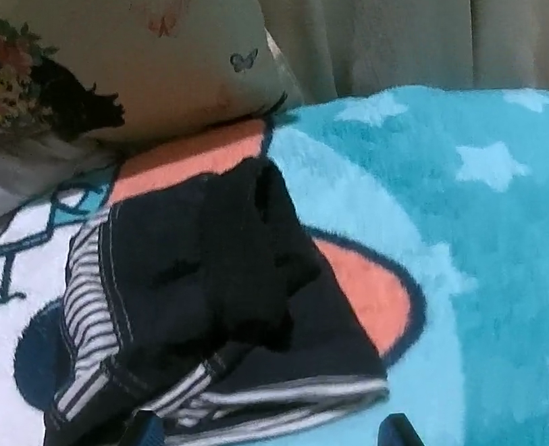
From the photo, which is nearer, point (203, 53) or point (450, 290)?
point (450, 290)

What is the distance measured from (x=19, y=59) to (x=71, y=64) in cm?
3.9

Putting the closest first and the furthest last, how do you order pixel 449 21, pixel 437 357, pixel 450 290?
pixel 437 357 → pixel 450 290 → pixel 449 21

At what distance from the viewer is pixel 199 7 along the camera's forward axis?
0.808ft

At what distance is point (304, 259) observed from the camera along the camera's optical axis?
198mm

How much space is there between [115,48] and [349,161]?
0.580 ft

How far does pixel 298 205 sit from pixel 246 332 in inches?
4.64

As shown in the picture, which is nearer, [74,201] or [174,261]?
[174,261]

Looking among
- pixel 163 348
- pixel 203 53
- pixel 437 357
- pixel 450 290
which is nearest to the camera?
pixel 163 348

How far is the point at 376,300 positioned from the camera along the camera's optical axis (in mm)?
208

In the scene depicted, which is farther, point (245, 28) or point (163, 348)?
point (245, 28)

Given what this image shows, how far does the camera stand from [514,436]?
0.142 m

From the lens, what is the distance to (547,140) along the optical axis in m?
0.263

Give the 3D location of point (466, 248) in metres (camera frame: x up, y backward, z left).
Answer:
(-0.011, -0.217, -0.109)

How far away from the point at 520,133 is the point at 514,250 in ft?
0.385

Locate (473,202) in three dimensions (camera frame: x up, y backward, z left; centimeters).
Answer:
(1.7, -23.8, -12.3)

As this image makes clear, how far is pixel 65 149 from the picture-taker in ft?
1.128

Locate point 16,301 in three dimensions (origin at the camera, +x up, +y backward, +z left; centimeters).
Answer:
(-5.1, -27.2, 19.9)

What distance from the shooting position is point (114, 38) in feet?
0.788

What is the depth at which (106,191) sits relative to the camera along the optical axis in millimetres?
325

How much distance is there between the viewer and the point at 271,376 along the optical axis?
16.5cm

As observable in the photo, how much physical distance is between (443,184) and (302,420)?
0.567 feet

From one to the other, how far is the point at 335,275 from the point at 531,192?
0.474ft
